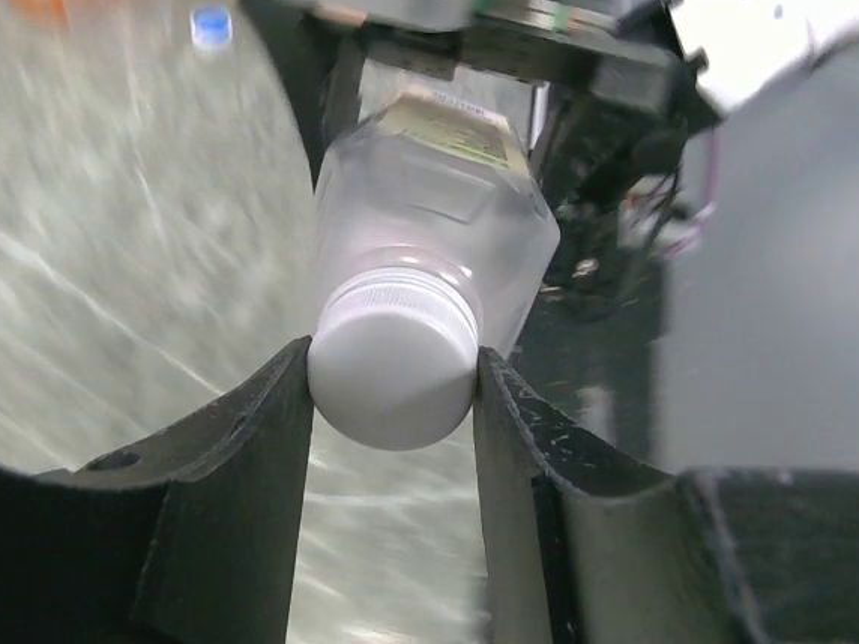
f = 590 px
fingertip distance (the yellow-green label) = 92 millimeters
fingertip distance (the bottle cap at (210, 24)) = 383 millimeters
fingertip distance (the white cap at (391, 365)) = 19 millimeters
